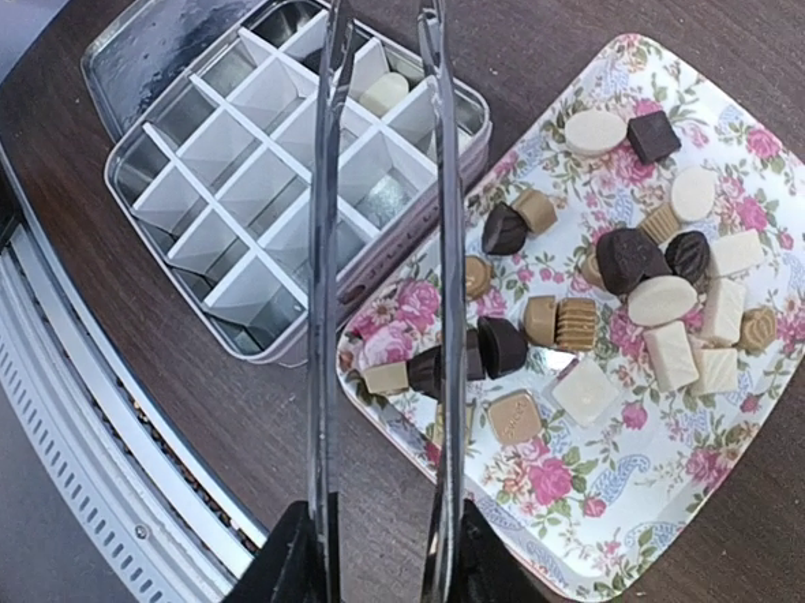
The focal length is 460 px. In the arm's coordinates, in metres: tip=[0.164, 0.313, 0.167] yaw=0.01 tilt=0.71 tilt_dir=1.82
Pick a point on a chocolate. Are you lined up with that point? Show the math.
Chocolate: pixel (628, 255)
Where the gripper would land if lowered vertically: (438, 449)
Offset right in the image ≈ 0.102 m
Offset up in the image ≈ 0.089 m
Image right, in the arm's axes = (cos(yaw), sin(yaw)) = (cos(0.01), sin(0.01)) = (1.000, 0.010)
Image up, in the arm's axes = (-sin(yaw), cos(yaw)) = (-0.010, 1.000)
Move = offset right × image right + offset up × image up = 0.102 × (1.000, 0.010) + 0.089 × (-0.010, 1.000) = (0.101, 0.090) m
Goal = tip + move = (0.164, 0.313) + (0.101, 0.090) = (0.265, 0.403) m
Distance to move = √(0.101² + 0.090²) = 0.135 m
Lined up (within 0.02 m)? 0.135 ≥ 0.02, so no
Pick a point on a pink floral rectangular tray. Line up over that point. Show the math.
Pink floral rectangular tray: pixel (573, 508)
Where the gripper would land if lowered vertically: (438, 449)
Offset right in the image ≈ 0.074 m
Offset up in the image ≈ -0.039 m
Image right, in the arm's axes = (cos(yaw), sin(yaw)) = (cos(0.01), sin(0.01)) = (1.000, 0.010)
Image up, in the arm's axes = (-sin(yaw), cos(yaw)) = (-0.010, 1.000)
Move = offset right × image right + offset up × image up = 0.074 × (1.000, 0.010) + (-0.039) × (-0.010, 1.000) = (0.074, -0.038) m
Goal = tip + move = (0.164, 0.313) + (0.074, -0.038) = (0.238, 0.275) m
Distance to move = √(0.074² + (-0.038)²) = 0.083 m
Lined up to begin with (within 0.02 m)? 0.083 ≥ 0.02, so no
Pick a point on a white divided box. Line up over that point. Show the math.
White divided box: pixel (225, 153)
Where the gripper would land if lowered vertically: (438, 449)
Offset right in the image ≈ -0.128 m
Offset up in the image ≈ 0.181 m
Image right, in the arm's axes = (cos(yaw), sin(yaw)) = (cos(0.01), sin(0.01)) = (1.000, 0.010)
Image up, in the arm's axes = (-sin(yaw), cos(yaw)) = (-0.010, 1.000)
Move = offset right × image right + offset up × image up = -0.128 × (1.000, 0.010) + 0.181 × (-0.010, 1.000) = (-0.130, 0.180) m
Goal = tip + move = (0.164, 0.313) + (-0.130, 0.180) = (0.034, 0.493) m
Distance to move = √((-0.130)² + 0.180²) = 0.222 m
Lined up to begin with (within 0.02 m)? 0.222 ≥ 0.02, so no
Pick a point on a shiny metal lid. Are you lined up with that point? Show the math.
Shiny metal lid: pixel (164, 37)
Where the gripper would land if lowered vertically: (438, 449)
Offset right in the image ≈ -0.225 m
Offset up in the image ≈ 0.332 m
Image right, in the arm's axes = (cos(yaw), sin(yaw)) = (cos(0.01), sin(0.01)) = (1.000, 0.010)
Image up, in the arm's axes = (-sin(yaw), cos(yaw)) = (-0.010, 1.000)
Move = offset right × image right + offset up × image up = -0.225 × (1.000, 0.010) + 0.332 × (-0.010, 1.000) = (-0.228, 0.330) m
Goal = tip + move = (0.164, 0.313) + (-0.228, 0.330) = (-0.064, 0.643) m
Distance to move = √((-0.228)² + 0.330²) = 0.401 m
Lined up (within 0.02 m)? 0.401 ≥ 0.02, so no
